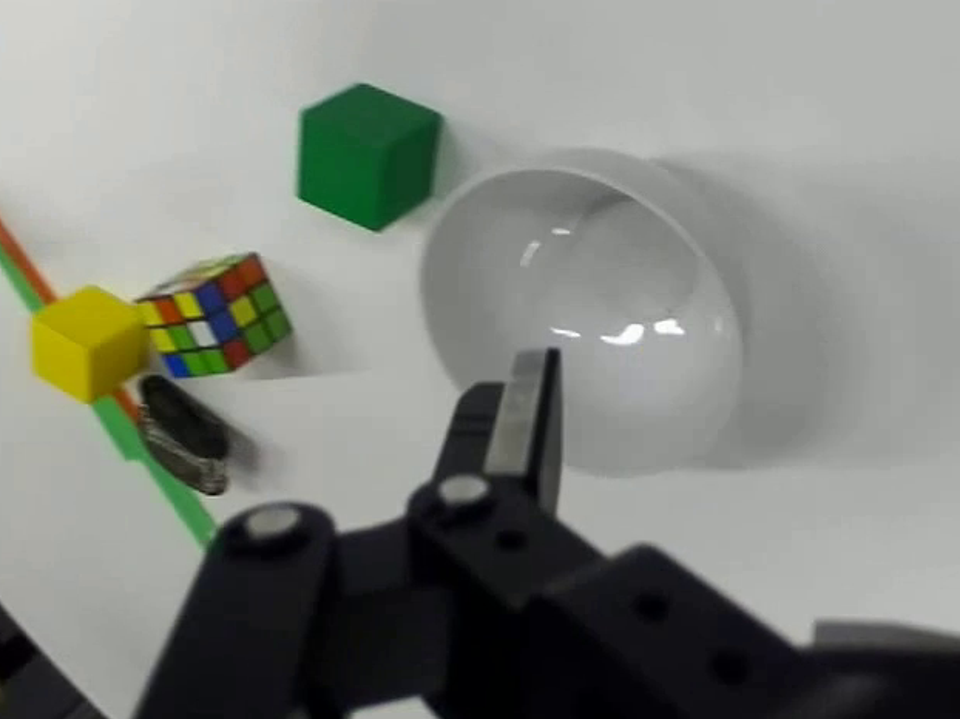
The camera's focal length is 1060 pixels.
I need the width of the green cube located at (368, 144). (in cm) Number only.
6.9
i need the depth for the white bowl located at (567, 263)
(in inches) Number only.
21.5
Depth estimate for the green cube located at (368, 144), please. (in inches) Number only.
19.5
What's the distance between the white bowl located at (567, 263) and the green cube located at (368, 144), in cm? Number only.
11.8
